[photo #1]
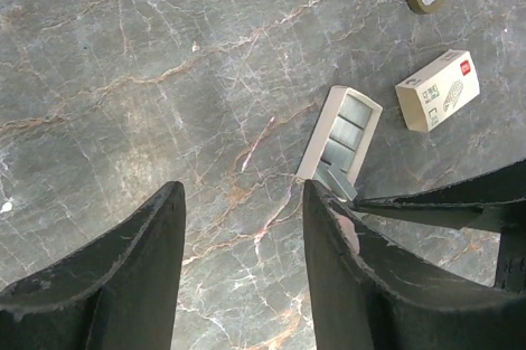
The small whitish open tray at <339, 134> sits 12.5 cm from the gripper's fingertips.
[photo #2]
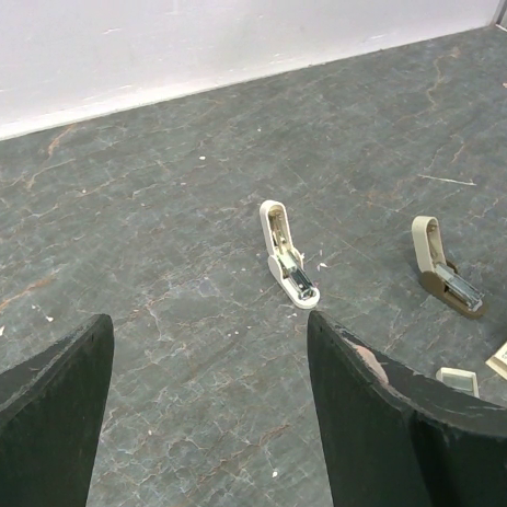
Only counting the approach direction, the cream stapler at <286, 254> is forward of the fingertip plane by 23.2 cm.
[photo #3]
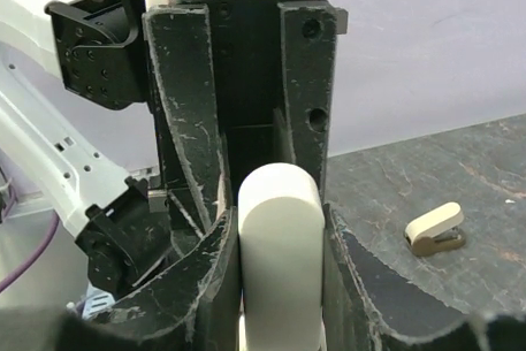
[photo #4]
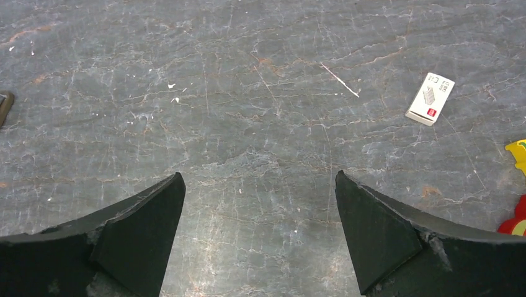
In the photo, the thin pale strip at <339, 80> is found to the right of the gripper.
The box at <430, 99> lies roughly 25.6 cm from the fingertips.
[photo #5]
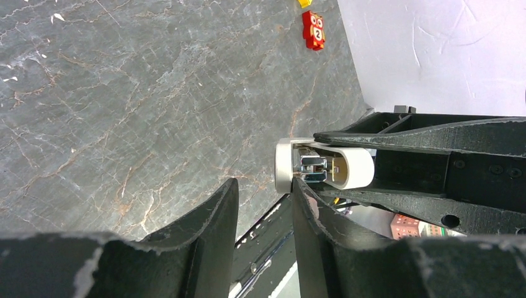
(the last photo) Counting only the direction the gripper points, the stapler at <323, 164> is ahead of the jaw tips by 0.8 cm.
